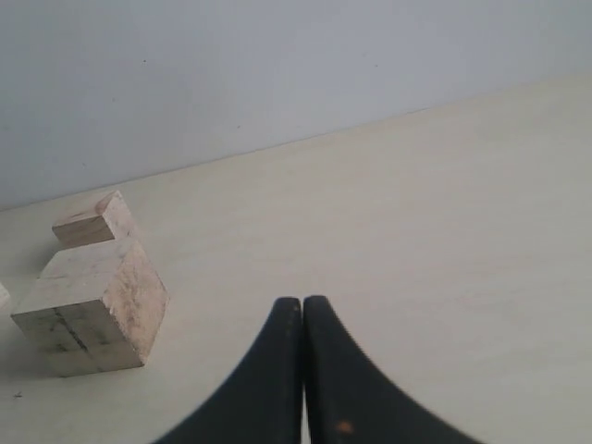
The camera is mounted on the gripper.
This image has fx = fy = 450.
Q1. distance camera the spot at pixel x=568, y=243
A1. 15.0 inches

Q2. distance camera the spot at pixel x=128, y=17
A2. 22.3 inches

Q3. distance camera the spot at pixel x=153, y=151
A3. 26.4 inches

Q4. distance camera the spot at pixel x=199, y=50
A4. 23.4 inches

